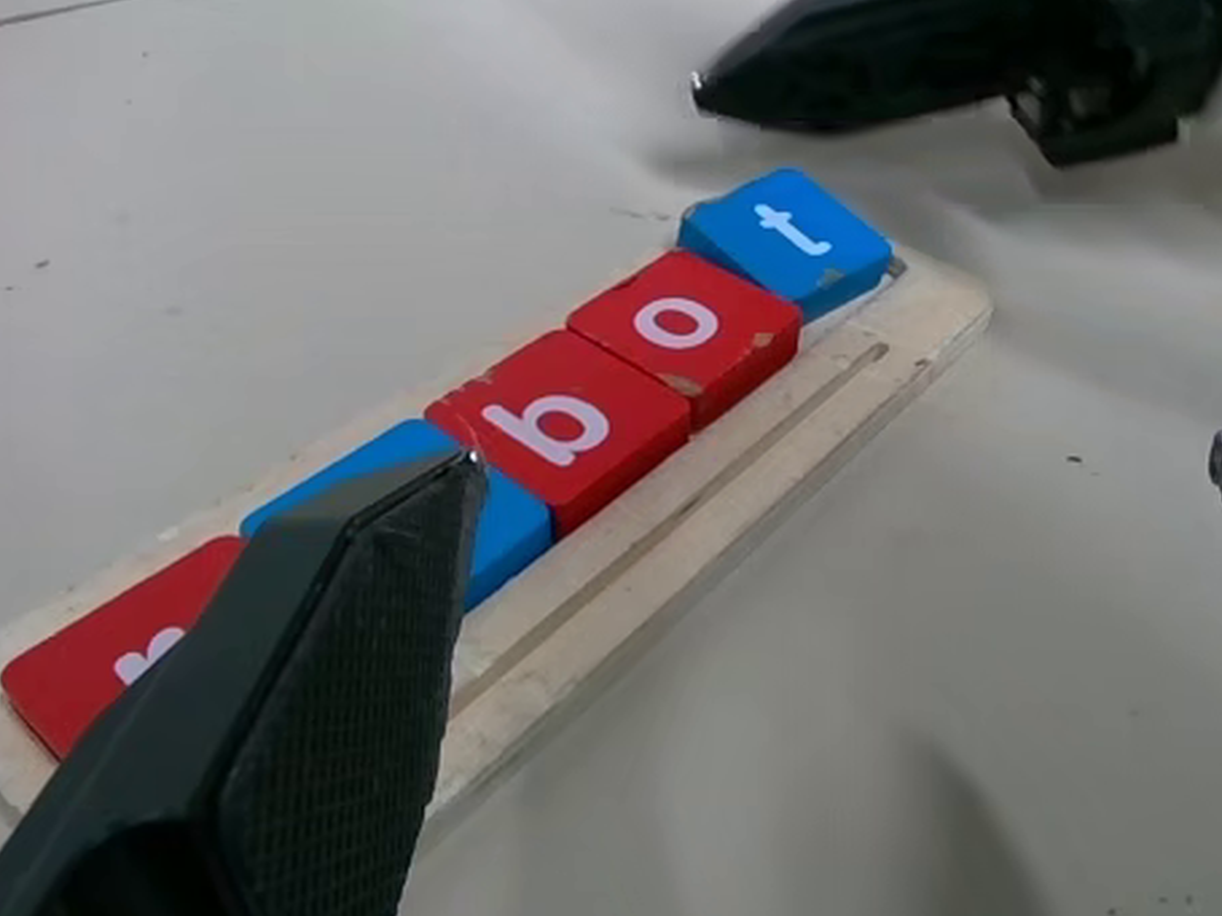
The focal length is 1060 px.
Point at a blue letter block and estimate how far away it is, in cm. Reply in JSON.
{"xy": [780, 232], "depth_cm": 20.3}
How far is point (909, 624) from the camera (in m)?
0.149
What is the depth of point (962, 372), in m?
0.196
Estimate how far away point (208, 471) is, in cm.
15.4
